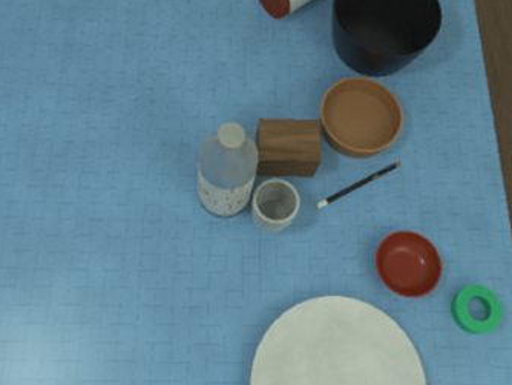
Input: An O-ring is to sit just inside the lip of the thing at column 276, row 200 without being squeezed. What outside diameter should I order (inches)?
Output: 2
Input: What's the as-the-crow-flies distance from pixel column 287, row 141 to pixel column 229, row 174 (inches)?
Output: 6
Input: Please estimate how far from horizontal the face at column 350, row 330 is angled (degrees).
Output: 20
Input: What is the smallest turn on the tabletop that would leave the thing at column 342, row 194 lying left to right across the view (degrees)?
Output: 29
